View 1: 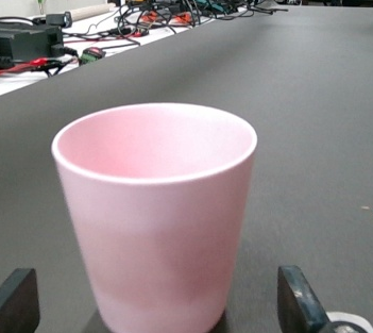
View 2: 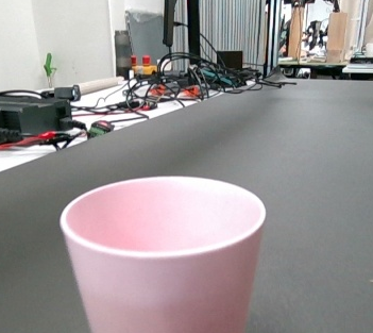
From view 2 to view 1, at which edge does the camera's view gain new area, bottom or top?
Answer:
Bottom
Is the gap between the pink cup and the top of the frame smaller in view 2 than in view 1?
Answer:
No
